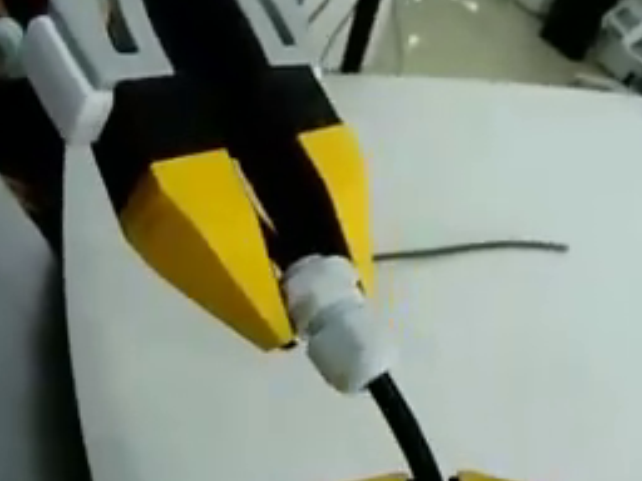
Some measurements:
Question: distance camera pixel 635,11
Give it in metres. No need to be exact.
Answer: about 2.45 m

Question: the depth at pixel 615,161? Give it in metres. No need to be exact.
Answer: about 0.64 m

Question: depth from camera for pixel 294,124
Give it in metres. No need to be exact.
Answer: about 0.13 m

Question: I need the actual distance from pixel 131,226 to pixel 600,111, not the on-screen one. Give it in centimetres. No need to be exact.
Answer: about 84 cm

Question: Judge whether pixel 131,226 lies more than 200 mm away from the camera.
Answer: no

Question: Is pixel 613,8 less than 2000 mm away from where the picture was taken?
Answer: no

